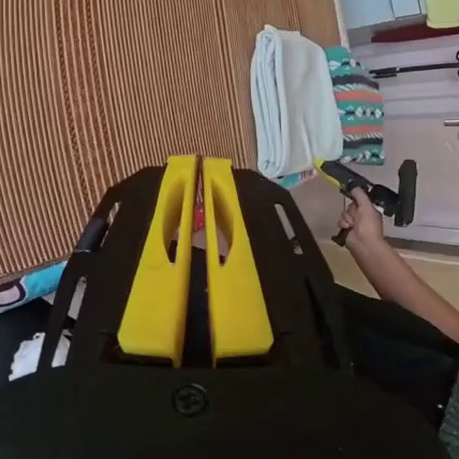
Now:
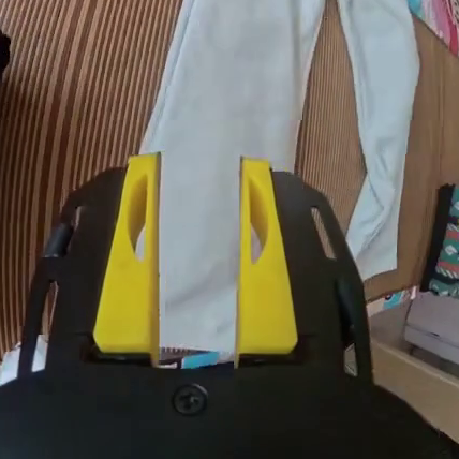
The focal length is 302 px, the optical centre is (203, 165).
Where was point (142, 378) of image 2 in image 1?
on the gripper
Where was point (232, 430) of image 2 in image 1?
on the gripper
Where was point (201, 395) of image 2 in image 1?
on the gripper
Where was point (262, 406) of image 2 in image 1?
on the gripper
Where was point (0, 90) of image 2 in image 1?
out of view
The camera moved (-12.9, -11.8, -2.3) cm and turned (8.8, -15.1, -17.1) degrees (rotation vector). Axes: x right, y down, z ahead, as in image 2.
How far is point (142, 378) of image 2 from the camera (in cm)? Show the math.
Same point in image 1: it moves with the camera, so can't triangulate
Estimated depth ≈ 4.9 cm
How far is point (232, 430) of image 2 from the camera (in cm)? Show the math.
Same point in image 1: it moves with the camera, so can't triangulate
Estimated depth ≈ 4.1 cm
